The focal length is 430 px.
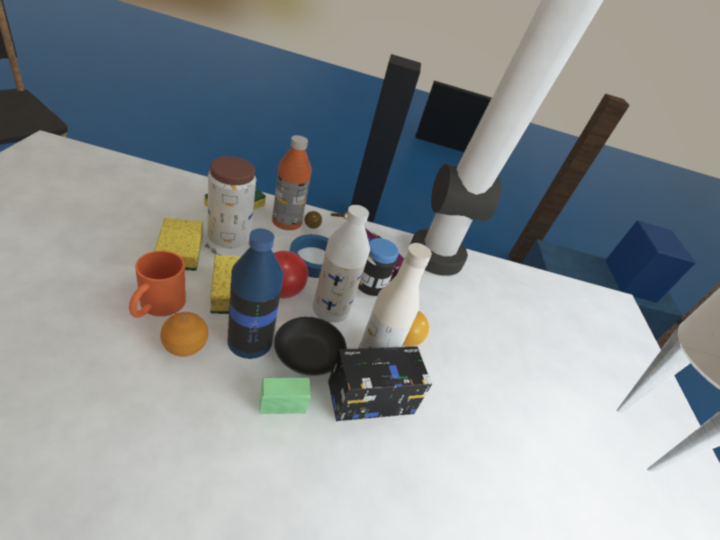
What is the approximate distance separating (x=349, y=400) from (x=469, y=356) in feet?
0.893

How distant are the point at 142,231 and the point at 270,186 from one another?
1978mm

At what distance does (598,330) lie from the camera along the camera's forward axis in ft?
2.912

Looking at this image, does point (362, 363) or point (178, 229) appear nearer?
point (362, 363)

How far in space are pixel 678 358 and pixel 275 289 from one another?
0.428 meters

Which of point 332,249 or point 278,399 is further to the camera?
point 332,249

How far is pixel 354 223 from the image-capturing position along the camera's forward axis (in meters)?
0.621

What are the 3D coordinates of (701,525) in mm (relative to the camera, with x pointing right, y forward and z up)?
(484, 616, -362)

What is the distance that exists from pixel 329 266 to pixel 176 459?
1.059 feet

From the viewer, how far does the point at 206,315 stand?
68.3cm

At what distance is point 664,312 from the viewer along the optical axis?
6.355 ft

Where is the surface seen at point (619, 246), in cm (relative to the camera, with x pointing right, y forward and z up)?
(123.3, 206.1, 11.3)

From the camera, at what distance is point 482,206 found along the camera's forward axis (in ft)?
2.634

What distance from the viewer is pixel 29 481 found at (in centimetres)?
46.5

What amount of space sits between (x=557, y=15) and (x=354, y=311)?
526 millimetres

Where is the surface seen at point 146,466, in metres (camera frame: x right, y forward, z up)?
(-0.247, 0.502, -0.228)

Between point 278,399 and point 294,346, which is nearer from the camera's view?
point 278,399

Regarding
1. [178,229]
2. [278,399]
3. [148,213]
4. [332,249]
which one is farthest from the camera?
[148,213]

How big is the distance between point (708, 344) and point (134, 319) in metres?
0.671

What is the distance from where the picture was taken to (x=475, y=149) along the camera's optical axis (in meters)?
0.740

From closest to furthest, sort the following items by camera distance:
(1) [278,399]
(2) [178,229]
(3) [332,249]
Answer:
(1) [278,399]
(3) [332,249]
(2) [178,229]

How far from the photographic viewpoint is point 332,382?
2.035 ft

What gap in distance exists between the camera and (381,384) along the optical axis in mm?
567
